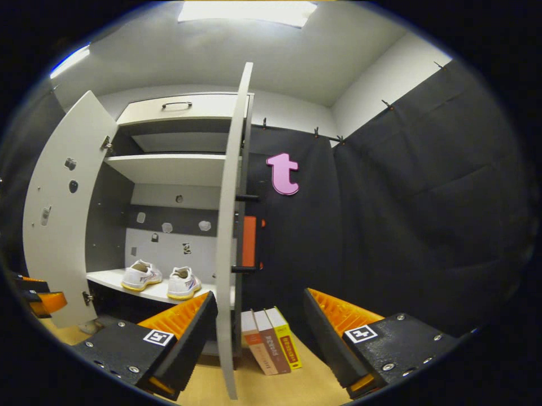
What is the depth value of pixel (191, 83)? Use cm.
150.9 centimeters.
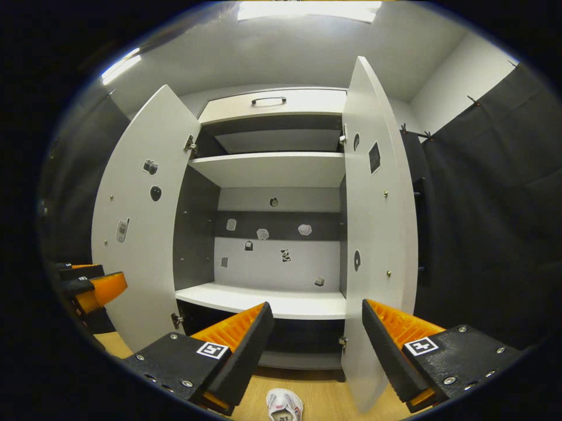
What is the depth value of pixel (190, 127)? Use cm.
48.8 centimeters.
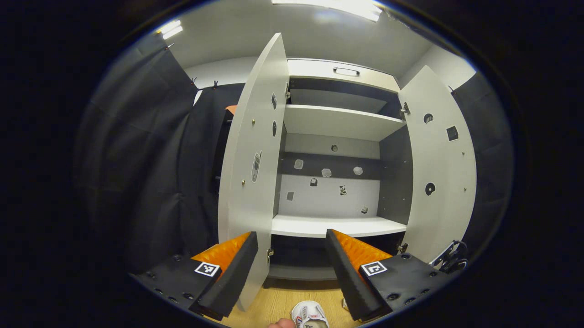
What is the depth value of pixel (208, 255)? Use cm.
8.1 centimeters.
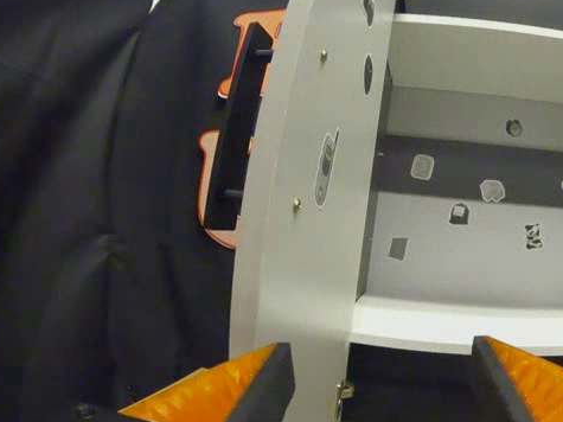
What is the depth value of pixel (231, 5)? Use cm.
106.7 centimeters.
